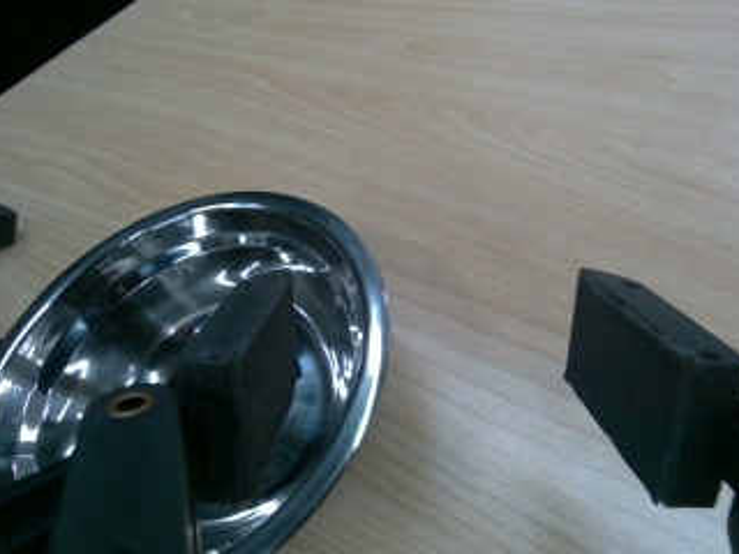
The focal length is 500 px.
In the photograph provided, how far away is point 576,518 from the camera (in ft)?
0.458

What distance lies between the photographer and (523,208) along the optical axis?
21.1 cm

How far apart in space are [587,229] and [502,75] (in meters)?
0.119

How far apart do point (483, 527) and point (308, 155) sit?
19.9cm

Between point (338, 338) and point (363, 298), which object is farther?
point (338, 338)

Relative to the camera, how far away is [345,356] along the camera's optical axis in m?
0.170

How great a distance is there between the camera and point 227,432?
0.234ft

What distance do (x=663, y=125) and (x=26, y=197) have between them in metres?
0.365

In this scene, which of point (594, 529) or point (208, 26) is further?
point (208, 26)

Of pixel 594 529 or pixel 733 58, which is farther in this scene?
pixel 733 58

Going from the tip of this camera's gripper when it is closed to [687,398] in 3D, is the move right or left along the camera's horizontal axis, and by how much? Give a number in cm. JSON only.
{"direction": "right", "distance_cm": 3.1}

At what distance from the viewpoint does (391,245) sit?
0.218m

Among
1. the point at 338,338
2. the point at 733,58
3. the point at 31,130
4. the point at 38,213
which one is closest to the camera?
the point at 338,338

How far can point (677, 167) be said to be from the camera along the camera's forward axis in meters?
0.203

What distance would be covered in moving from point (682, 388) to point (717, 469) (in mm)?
14

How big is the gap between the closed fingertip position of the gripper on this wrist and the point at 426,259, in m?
0.098

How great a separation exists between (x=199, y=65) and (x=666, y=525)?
38.6 centimetres

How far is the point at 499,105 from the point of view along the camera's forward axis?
0.840 feet

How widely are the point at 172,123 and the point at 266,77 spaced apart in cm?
6.9

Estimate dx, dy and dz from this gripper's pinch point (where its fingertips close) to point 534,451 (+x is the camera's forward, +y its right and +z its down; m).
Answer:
(0.041, 0.038, 0.048)

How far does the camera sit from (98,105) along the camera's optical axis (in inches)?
14.82

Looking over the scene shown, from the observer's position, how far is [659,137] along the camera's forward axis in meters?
0.215

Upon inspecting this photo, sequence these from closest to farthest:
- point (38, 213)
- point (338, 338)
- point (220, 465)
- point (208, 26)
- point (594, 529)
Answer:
point (220, 465), point (594, 529), point (338, 338), point (38, 213), point (208, 26)

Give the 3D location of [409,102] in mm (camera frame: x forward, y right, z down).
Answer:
(277, 23, -97)

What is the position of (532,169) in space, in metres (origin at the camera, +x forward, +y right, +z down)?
(0.223, 0.073, -0.048)

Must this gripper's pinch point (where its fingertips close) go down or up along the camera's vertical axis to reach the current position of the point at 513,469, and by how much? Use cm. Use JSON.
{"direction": "down", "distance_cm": 5.3}

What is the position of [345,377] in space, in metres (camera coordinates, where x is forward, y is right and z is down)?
(0.169, -0.008, 0.034)
